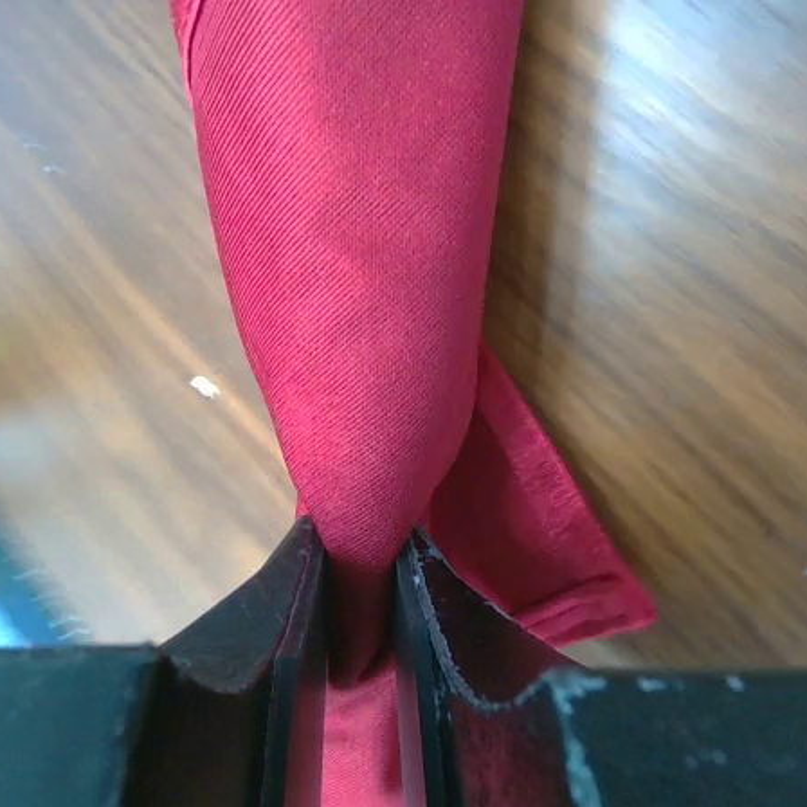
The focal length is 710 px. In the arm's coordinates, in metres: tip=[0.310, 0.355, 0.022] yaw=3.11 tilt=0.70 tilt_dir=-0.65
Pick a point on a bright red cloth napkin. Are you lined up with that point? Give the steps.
Bright red cloth napkin: pixel (352, 116)
Going straight down, the gripper lands at: (394, 502)
Gap right in the image ≈ 0.012 m (measured in the arm's xy plane; from this camera angle, the point appears left of the landing spot)
Gap up in the image ≈ 0.080 m
Image right, in the arm's axes = (cos(yaw), sin(yaw)) = (cos(3.11), sin(3.11)) = (-1.000, 0.032)
Image up, in the arm's axes = (-sin(yaw), cos(yaw)) = (-0.032, -1.000)
Move = gap right × image right + gap up × image up = 0.012 × (-1.000, 0.032) + 0.080 × (-0.032, -1.000) = (-0.015, -0.080) m
Goal = tip + move = (0.310, 0.355) + (-0.015, -0.080) = (0.295, 0.275) m
Length of the move = √((-0.015)² + (-0.080)²) = 0.081 m
Lined up (within 0.02 m)? 0.081 ≥ 0.02, so no
